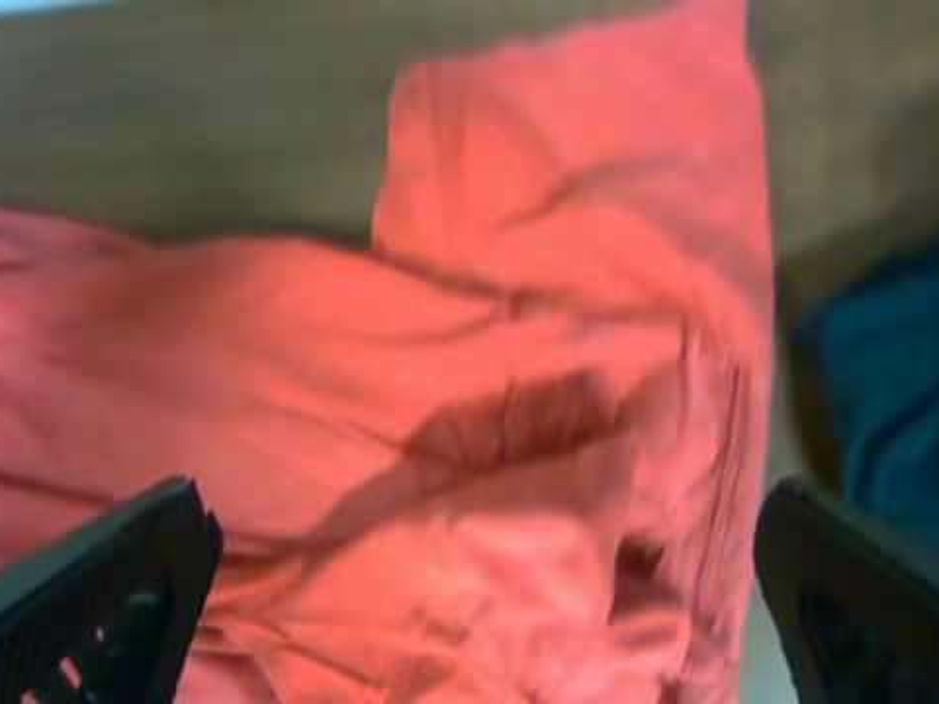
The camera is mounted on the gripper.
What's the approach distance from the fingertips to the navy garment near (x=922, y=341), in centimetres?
Close to 15.5 cm.

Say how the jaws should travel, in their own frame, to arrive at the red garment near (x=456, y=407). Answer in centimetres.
The fingertips will meet the red garment near (x=456, y=407) after a gripper-frame move of 1.5 cm to the left, 8.9 cm down and 20.9 cm forward.

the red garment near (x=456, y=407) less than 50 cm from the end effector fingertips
yes

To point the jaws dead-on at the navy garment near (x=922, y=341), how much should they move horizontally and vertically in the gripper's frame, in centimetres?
It's 17.1 cm to the right and 2.8 cm down in the gripper's frame.

